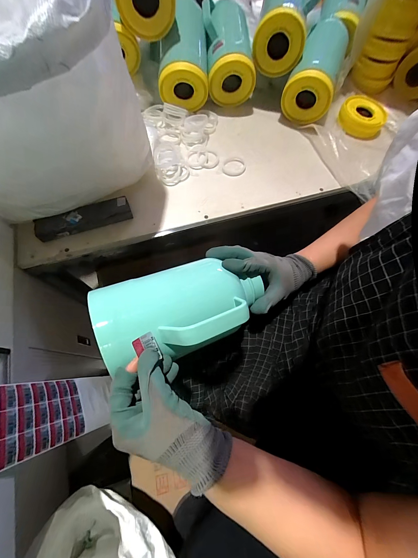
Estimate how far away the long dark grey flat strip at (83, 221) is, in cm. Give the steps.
Edges: (34, 232), (130, 207)
Physical span ~ 22.4 cm
Apparent span = sqrt((130 - 34)**2 + (232 - 207)**2) = 99 px
Focal length ~ 230 px
Distance from the camera = focal length * physical span / apparent span = 230 * 22.4 / 99 = 52.0 cm
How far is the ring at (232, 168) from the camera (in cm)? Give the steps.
Edges: (221, 167), (245, 167)
Physical span ~ 6.5 cm
Apparent span = 245 - 221 = 24 px
Distance from the camera = focal length * physical span / apparent span = 230 * 6.5 / 24 = 62.3 cm
